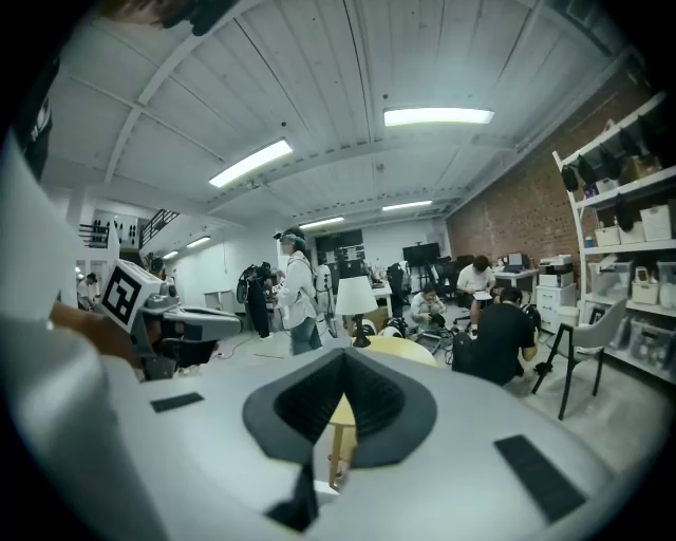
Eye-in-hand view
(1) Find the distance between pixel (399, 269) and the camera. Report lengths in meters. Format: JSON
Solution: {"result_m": 2.84}
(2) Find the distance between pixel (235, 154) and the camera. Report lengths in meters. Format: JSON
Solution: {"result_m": 1.73}
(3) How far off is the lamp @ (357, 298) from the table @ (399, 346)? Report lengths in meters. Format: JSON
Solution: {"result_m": 0.33}
